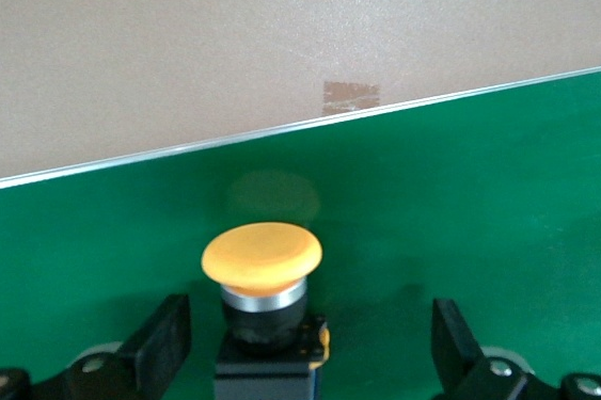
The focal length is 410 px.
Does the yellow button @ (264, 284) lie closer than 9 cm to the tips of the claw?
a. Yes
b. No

a.

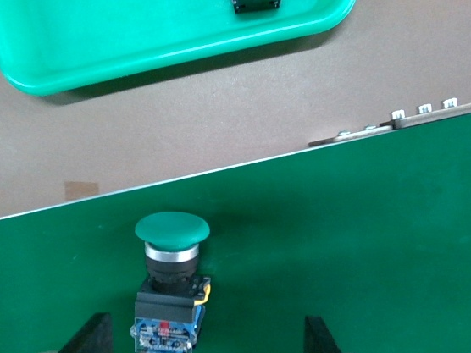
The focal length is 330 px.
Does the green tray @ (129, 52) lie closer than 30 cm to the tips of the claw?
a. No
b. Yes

b.

